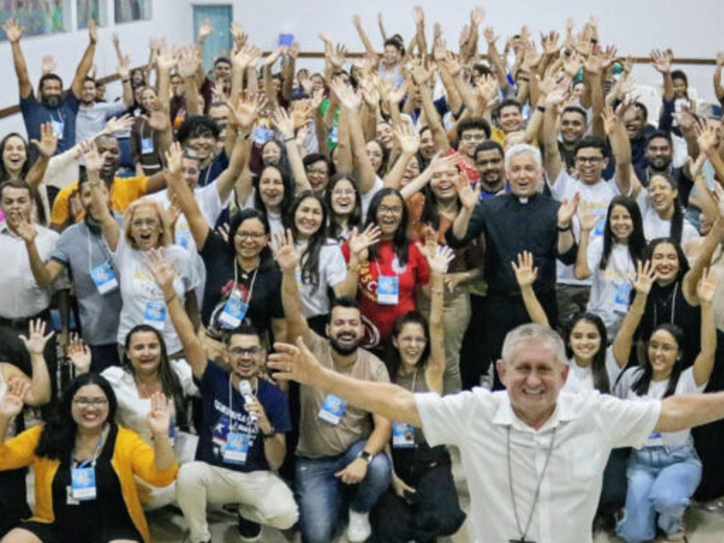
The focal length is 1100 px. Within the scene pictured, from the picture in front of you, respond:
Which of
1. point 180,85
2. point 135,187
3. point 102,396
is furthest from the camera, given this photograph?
point 180,85

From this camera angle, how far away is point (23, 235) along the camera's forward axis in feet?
16.3

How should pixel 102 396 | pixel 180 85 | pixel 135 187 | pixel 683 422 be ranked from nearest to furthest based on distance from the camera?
pixel 683 422 < pixel 102 396 < pixel 135 187 < pixel 180 85

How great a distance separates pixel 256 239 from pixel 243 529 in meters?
1.27

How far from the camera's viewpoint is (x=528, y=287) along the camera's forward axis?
479 centimetres

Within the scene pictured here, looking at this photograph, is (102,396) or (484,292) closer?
(102,396)

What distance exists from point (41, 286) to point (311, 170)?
5.19 feet

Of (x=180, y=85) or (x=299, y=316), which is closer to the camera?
(x=299, y=316)

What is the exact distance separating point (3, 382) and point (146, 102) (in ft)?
13.0

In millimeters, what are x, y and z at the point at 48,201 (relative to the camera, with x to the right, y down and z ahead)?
(-1896, -423, 6793)

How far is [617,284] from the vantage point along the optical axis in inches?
196

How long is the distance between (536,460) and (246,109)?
3523mm

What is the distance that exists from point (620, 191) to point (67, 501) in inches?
130

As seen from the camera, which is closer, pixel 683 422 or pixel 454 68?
pixel 683 422

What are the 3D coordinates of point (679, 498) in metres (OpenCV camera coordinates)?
(1.32, 0.94, 4.52)

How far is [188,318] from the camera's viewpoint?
481 centimetres

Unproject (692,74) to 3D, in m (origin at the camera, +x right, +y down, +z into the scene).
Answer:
(4.74, -2.83, 15.76)

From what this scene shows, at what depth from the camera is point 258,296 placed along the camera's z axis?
16.2 feet

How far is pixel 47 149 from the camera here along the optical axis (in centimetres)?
586

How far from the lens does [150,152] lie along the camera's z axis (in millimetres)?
7426

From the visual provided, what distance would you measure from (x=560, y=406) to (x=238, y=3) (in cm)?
1445

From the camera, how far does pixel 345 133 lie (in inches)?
236

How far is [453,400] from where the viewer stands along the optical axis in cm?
280
